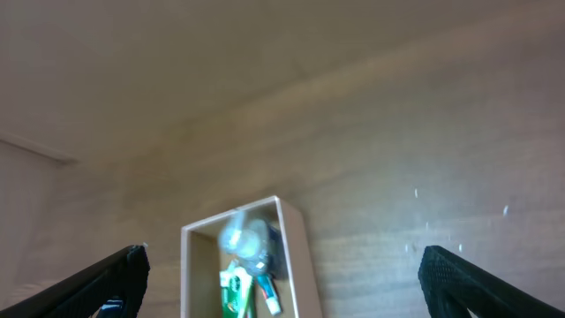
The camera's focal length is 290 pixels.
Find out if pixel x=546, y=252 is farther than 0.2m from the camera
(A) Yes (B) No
A
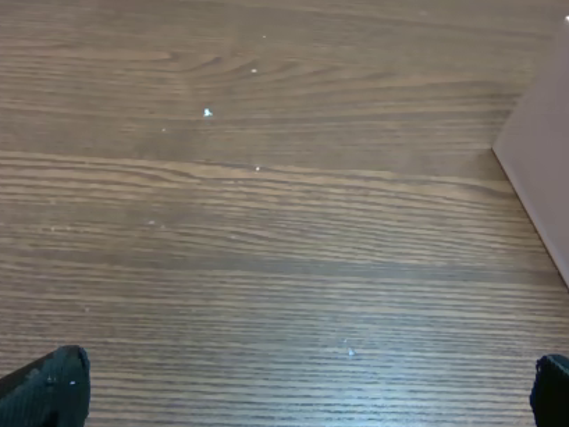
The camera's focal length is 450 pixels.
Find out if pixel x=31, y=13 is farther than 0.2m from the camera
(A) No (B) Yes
B
